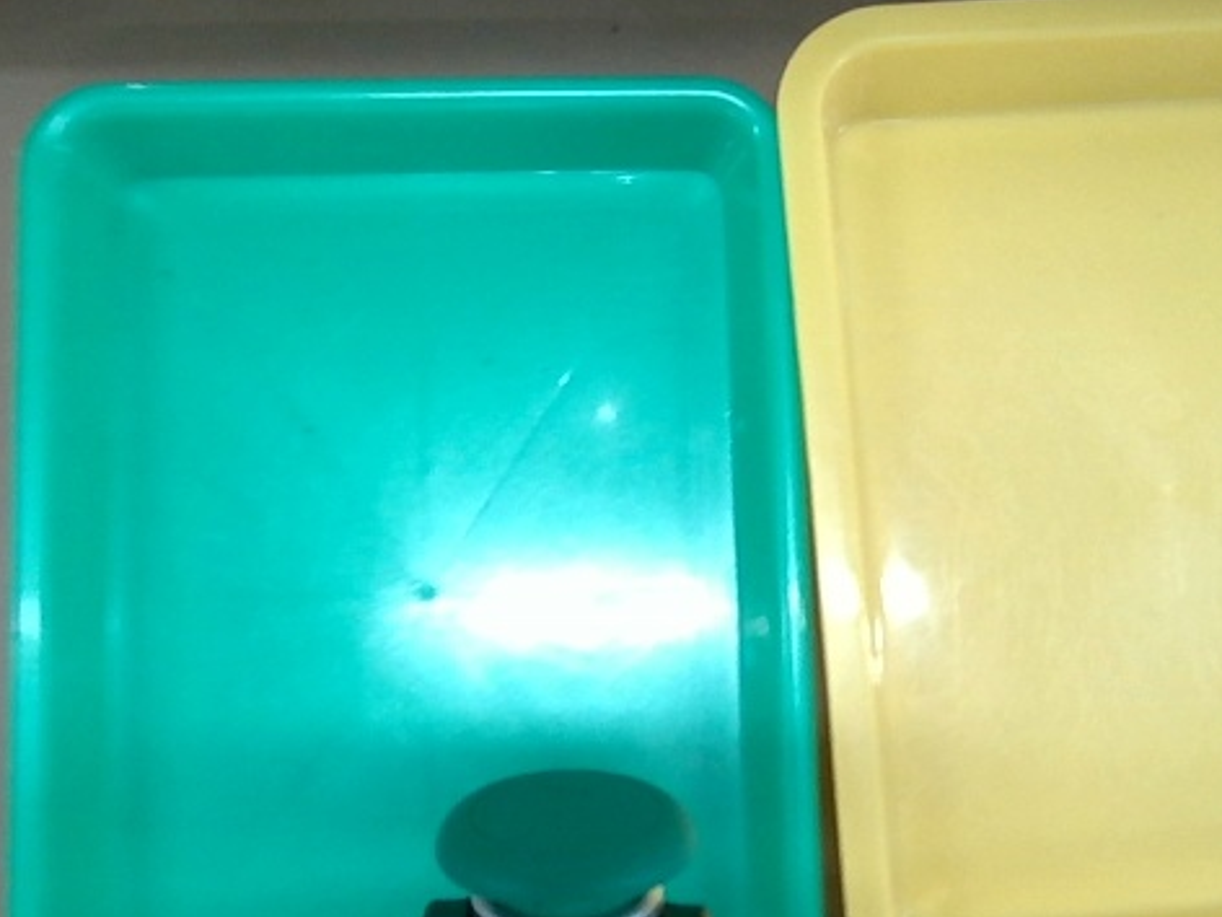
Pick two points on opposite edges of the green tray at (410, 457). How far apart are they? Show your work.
True size ≈ 24.9 cm
Edges: (17, 592), (806, 563)
Apparent size = √((806 - 17)² + (592 - 563)²) = 790 px
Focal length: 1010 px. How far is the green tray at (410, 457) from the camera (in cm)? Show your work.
Distance from the camera = focal length × true size / apparent size = 1010 × 24.9 / 790 = 31.8 cm
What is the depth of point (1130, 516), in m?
0.349
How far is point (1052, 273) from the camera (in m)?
0.355
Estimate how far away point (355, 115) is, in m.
0.332
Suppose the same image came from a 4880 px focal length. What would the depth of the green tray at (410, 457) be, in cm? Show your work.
Distance from the camera = focal length × true size / apparent size = 4880 × 24.9 / 790 = 153.8 cm
